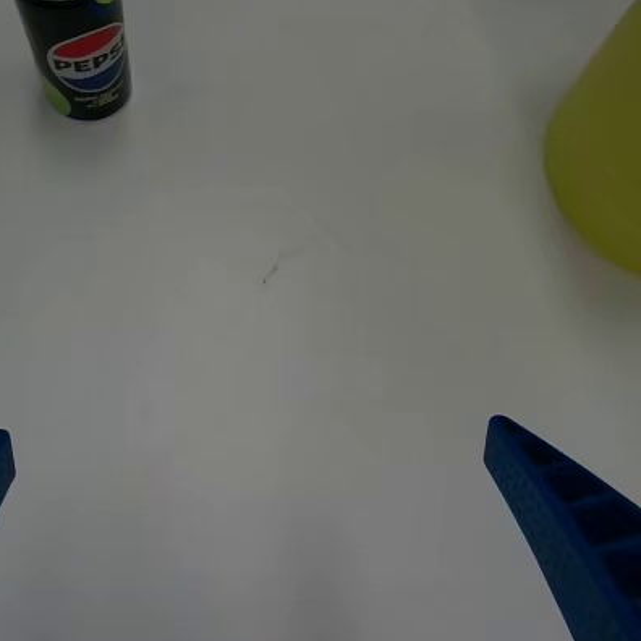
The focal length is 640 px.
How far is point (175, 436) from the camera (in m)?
0.318
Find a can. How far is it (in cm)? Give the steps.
Pixel: (73, 18)
Edge pixels: (26, 32), (122, 0)
Size in the image = √((122 - 26)² + (32 - 0)²) = 101 px
Actual size ≈ 5.0 cm
Depth = focal length × actual size / size in the image = 640 × 5.0 / 101 = 31.7 cm
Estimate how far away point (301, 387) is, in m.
0.334
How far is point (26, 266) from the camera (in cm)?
33.9
